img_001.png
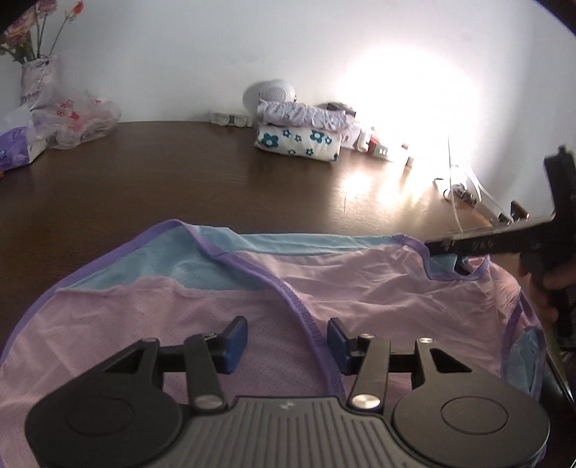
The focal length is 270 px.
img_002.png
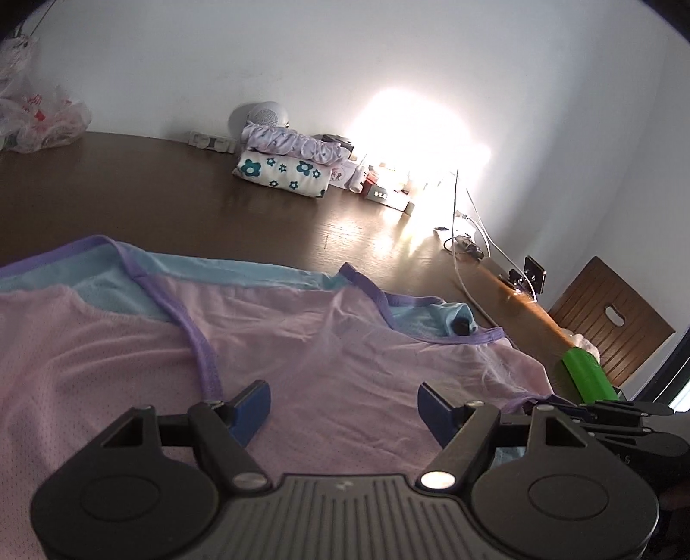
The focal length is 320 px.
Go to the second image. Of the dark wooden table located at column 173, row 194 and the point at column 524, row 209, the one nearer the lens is the dark wooden table located at column 173, row 194.
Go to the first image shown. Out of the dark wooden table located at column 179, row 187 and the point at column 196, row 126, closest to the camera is the dark wooden table located at column 179, row 187.
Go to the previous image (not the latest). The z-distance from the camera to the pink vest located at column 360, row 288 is 21.4 centimeters.
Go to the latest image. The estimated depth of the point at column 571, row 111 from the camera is 65.2 centimeters.
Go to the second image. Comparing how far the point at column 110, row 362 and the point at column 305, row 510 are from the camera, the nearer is the point at column 305, row 510.
